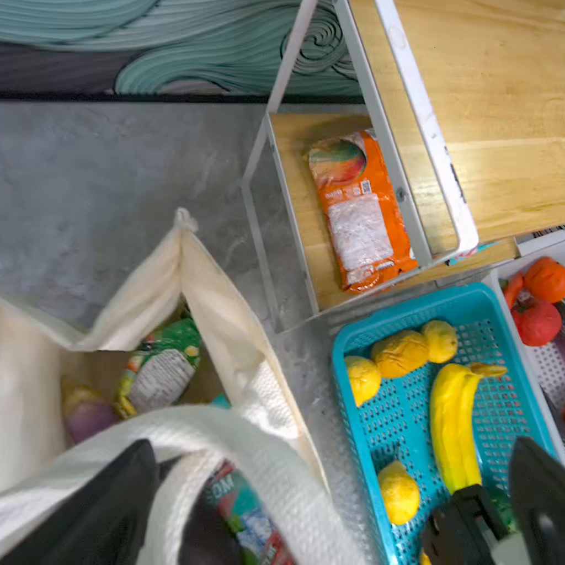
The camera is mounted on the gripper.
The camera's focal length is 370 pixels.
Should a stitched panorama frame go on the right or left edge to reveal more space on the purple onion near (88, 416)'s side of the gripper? left
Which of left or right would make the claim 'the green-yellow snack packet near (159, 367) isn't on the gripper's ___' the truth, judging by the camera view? right
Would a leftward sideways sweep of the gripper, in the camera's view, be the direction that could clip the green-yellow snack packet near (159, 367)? yes
